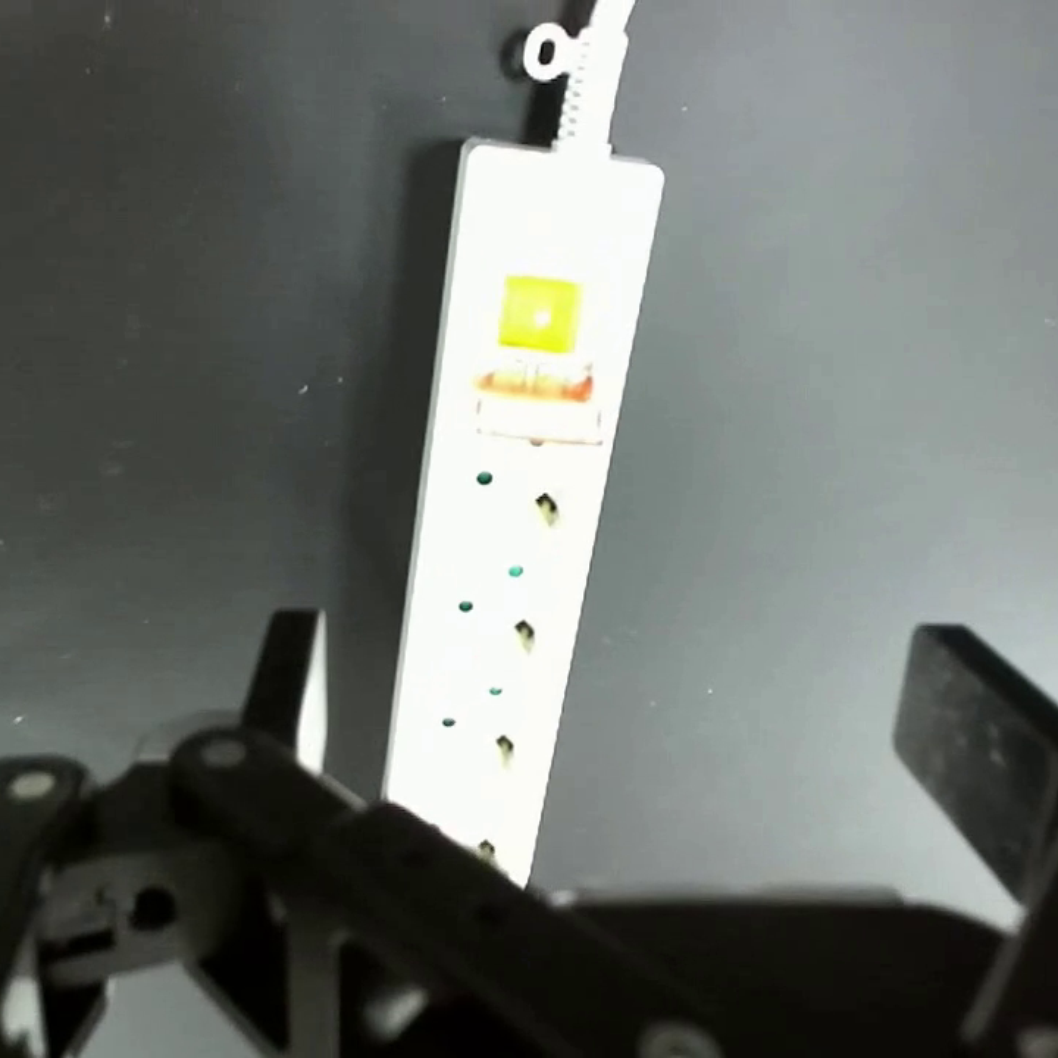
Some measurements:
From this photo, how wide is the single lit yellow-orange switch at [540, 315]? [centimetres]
2
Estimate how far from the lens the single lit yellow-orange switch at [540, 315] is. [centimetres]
28
